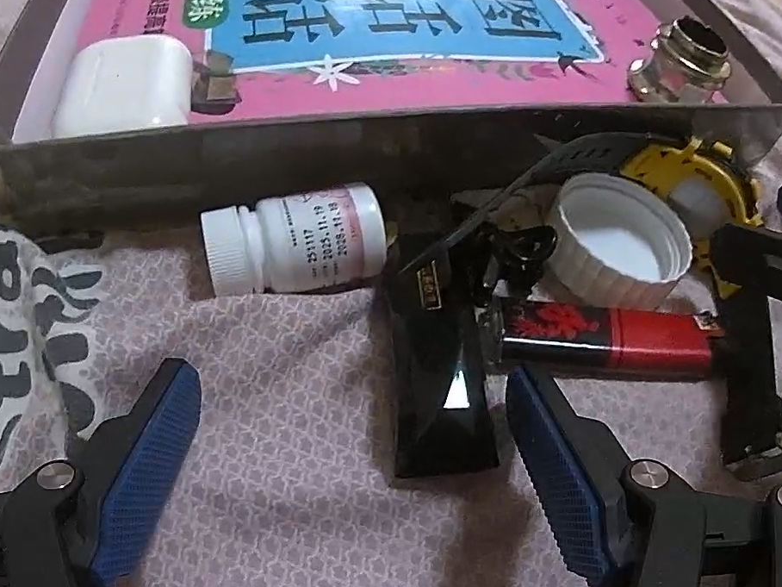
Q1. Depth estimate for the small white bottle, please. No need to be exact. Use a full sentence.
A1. As far as I can tell, the small white bottle is 133 mm from the camera.

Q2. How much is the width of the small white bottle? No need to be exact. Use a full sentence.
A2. The small white bottle is roughly 25 mm across.

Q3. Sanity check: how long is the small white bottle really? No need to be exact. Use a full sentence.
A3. Measured along its longest side, the small white bottle is about 46 mm.

